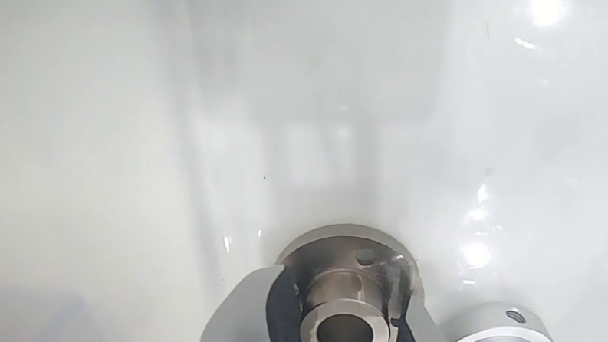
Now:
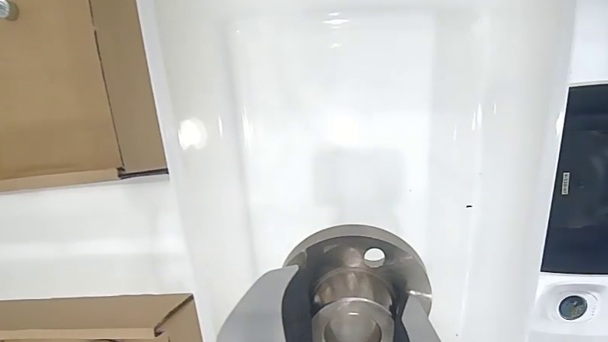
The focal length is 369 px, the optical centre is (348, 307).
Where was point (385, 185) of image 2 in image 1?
[569, 93]
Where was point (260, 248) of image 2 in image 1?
[218, 217]
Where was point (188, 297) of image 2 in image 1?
[63, 310]
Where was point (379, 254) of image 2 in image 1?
moved
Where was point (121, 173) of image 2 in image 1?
out of view
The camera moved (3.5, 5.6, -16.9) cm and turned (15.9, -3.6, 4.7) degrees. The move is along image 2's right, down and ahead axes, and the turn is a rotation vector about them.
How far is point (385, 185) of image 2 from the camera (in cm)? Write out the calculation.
Same point in image 1: (569, 93)
Lens distortion: too large to triangulate
Depth ≈ 27.5 cm
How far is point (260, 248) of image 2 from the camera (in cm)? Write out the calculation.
Same point in image 1: (218, 217)
Lens distortion: small
With the camera's turn undone = (218, 217) rotated by (-15.9, 3.6, -4.7) degrees = (244, 331)
Parallax in y = 331 - 248 = 83 px
Pixels from centre = 331 - 307 = 24 px
Depth = (focal length · move down - pixels from centre · move ahead) / parallax = (369 · 5.6 - 24 · (-16.9)) / 83 = (2066.4 - (-405.6)) / 83 = 2472 / 83 = 29.8 cm
